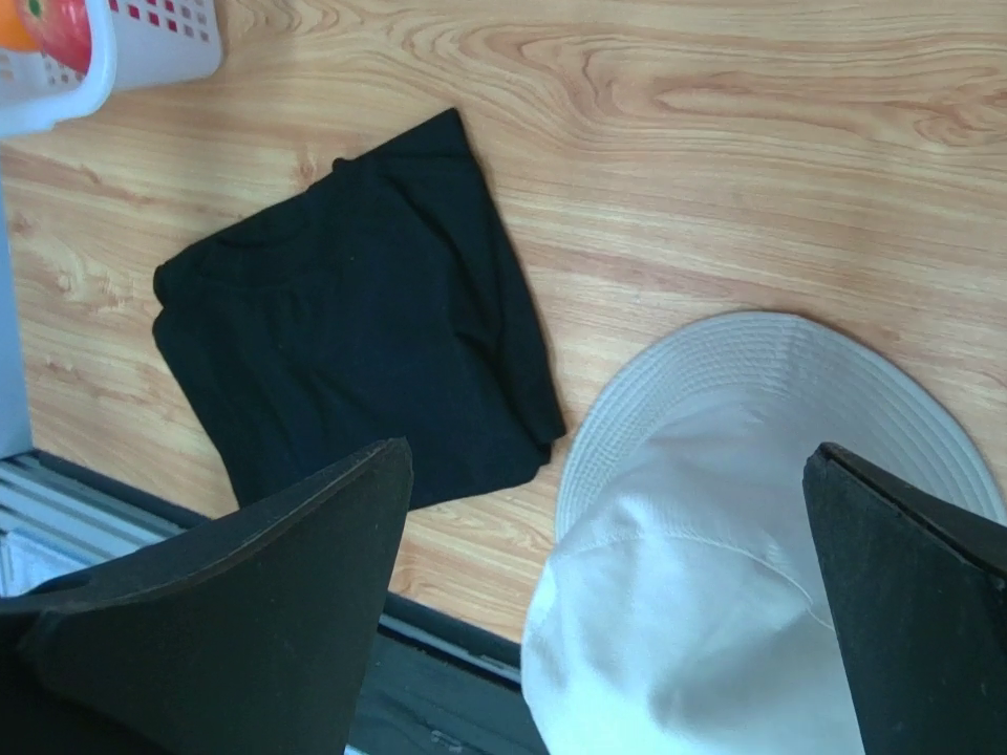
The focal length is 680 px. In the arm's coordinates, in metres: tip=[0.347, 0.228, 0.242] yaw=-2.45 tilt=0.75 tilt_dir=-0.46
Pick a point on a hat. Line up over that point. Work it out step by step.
Hat: pixel (699, 535)
Where the gripper would land: (754, 329)
Error right in the picture ≈ 0.000 m
Error up in the picture ≈ -0.061 m
Picture right, in the arm's axes = (cos(yaw), sin(yaw)) = (cos(-2.45), sin(-2.45)) = (-0.770, -0.638)
Picture up, in the arm's axes = (-sin(yaw), cos(yaw)) = (0.638, -0.770)
Move = error right × picture right + error up × picture up = 0.000 × (-0.770, -0.638) + (-0.061) × (0.638, -0.770) = (-0.039, 0.047) m
New position = tip + move = (0.347, 0.228) + (-0.039, 0.047) = (0.308, 0.275) m
Distance to move = √((-0.039)² + 0.047²) = 0.061 m
Lined up before moving (within 0.02 m)? 0.061 ≥ 0.02, so no
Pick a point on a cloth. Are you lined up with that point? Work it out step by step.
Cloth: pixel (352, 362)
Where the gripper would land: (754, 329)
Error right in the picture ≈ -0.260 m
Error up in the picture ≈ -0.034 m
Picture right, in the arm's axes = (cos(yaw), sin(yaw)) = (cos(-2.45), sin(-2.45)) = (-0.770, -0.638)
Picture up, in the arm's axes = (-sin(yaw), cos(yaw)) = (0.638, -0.770)
Move = error right × picture right + error up × picture up = -0.260 × (-0.770, -0.638) + (-0.034) × (0.638, -0.770) = (0.179, 0.192) m
New position = tip + move = (0.347, 0.228) + (0.179, 0.192) = (0.526, 0.420) m
Distance to move = √(0.179² + 0.192²) = 0.262 m
Lined up (within 0.02 m)? 0.262 ≥ 0.02, so no
